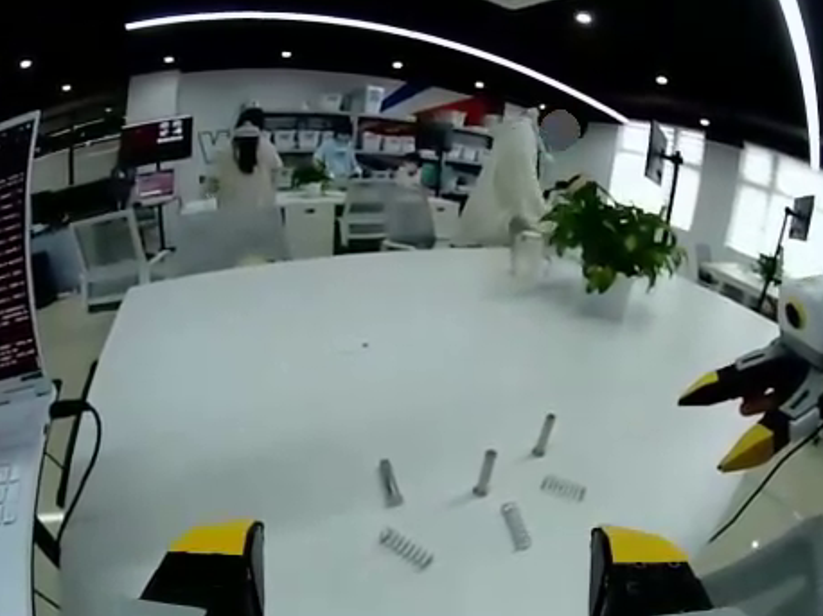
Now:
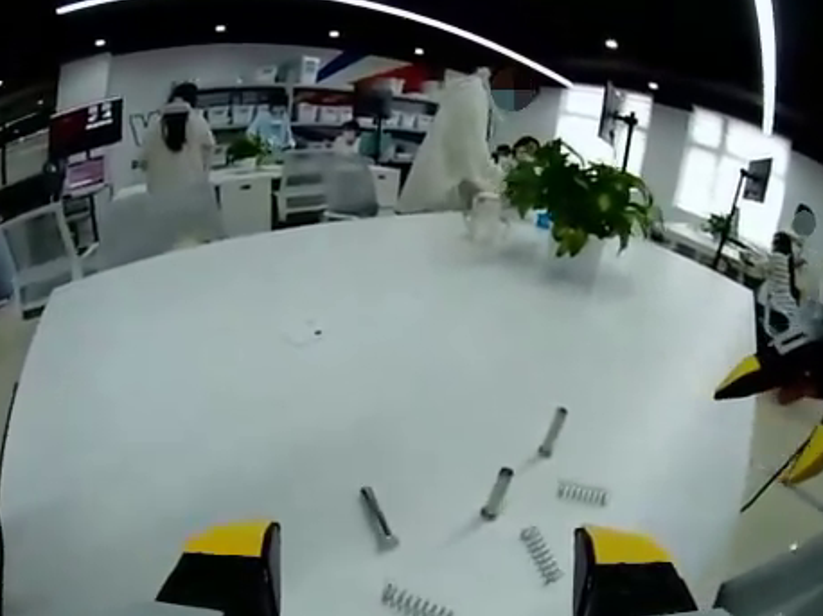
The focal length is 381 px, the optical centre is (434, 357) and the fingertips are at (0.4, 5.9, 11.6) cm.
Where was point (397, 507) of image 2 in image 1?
[407, 477]
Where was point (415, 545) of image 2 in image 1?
[416, 504]
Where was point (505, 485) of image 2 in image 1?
[491, 465]
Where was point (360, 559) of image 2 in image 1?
[369, 510]
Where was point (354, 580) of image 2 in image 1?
[363, 524]
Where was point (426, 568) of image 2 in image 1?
[422, 522]
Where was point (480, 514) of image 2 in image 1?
[472, 491]
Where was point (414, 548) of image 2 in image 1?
[414, 507]
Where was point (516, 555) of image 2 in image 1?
[497, 524]
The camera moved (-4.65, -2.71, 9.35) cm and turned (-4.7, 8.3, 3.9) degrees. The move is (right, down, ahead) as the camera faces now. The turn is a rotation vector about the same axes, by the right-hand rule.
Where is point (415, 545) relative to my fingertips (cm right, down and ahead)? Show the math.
In image 1: (416, 504)
Lens distortion: too large to triangulate
Depth ≈ 27.7 cm
Right of the camera ≈ -1.5 cm
Down from the camera ≈ 15.0 cm
From the fingertips = (right, down, depth) - fingertips = (-1.5, 15.0, 27.7) - (0.4, 5.9, 11.6) = (-1.9, 9.1, 16.1) cm
Between the fingers? no
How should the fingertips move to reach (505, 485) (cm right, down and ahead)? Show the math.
In image 1: (491, 465)
Lens distortion: small
Without the rotation = (491, 465) rotated by (4.7, -8.3, -3.9) degrees = (441, 429)
Shift in x = 441 - 505 = -64 px
Pixels from centre = 441 - 434 = 7 px
Depth = (focal length * move right - pixels from centre * move ahead) / shift = (381 * (-4.65) - 7 * 9.35) / (-64) = (-1771.65 - 65.45) / (-64) = -1837.1 / (-64) = 28.7 cm
Right of the camera ≈ 5.7 cm
Down from the camera ≈ 10.3 cm
From the fingertips = (right, down, depth) - fingertips = (5.7, 10.3, 28.7) - (0.4, 5.9, 11.6) = (5.3, 4.4, 17.1) cm
Between the fingers? no
